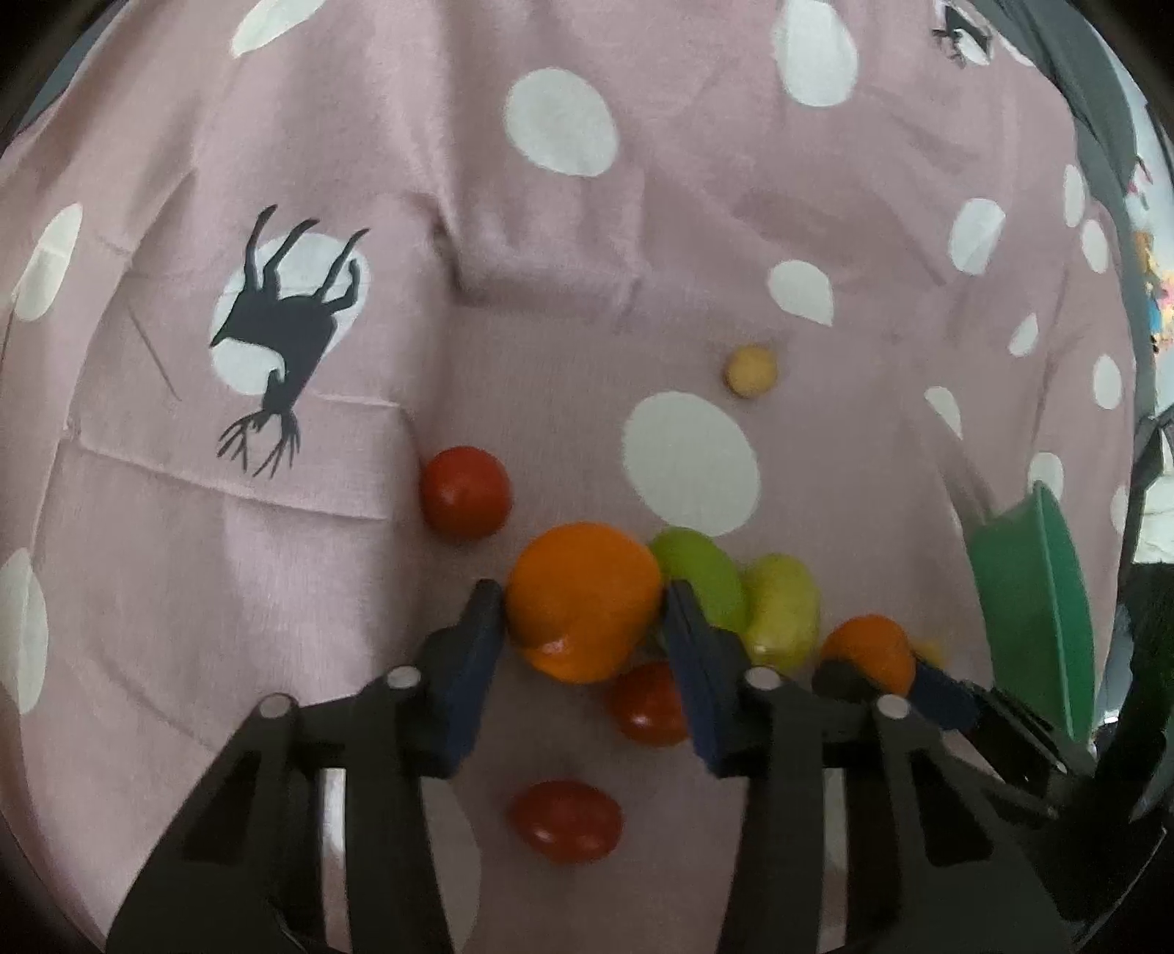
Is the yellow-green lemon at (782,613) neither left of the centre nor in the exact middle of the photo? Return JSON.
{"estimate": "yes"}

In the horizontal range covered by the yellow-green lemon at (782,613) and the orange at (584,599), is the orange at (584,599) at the left or right end? Return JSON.
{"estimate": "left"}

